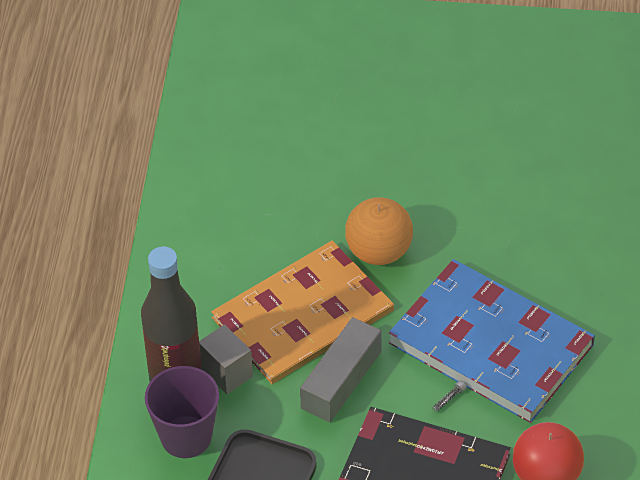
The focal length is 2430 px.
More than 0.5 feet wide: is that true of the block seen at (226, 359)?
no

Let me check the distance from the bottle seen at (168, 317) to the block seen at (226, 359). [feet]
around 0.4 feet

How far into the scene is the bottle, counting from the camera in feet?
around 8.5 feet

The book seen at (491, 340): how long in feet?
around 0.6 feet

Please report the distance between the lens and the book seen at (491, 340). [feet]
around 9.0 feet

